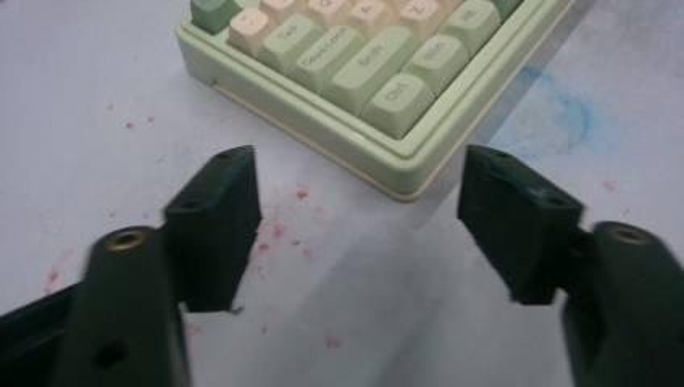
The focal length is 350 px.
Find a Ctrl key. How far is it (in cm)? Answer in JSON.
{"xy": [397, 105], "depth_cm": 11.9}
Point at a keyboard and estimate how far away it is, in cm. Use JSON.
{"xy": [376, 76], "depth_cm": 12.8}
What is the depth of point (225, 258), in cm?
7.9
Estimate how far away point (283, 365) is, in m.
0.113
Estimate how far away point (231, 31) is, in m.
0.149
